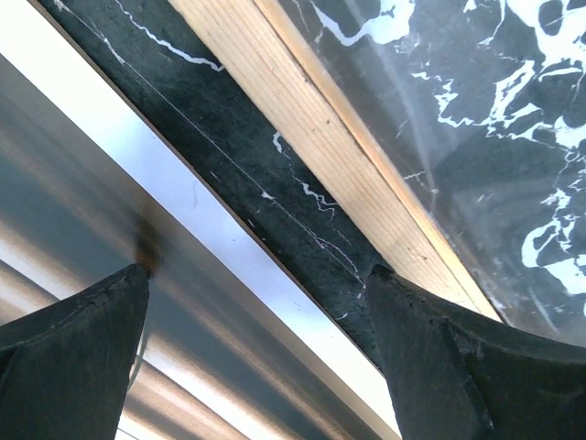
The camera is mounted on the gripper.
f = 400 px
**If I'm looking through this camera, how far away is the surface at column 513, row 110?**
About 13.0 cm from the camera.

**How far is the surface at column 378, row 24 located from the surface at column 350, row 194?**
Just about 5.3 cm.

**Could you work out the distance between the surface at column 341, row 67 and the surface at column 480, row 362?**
Roughly 8.5 cm.

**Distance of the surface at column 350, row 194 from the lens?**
It's 13.8 cm away.

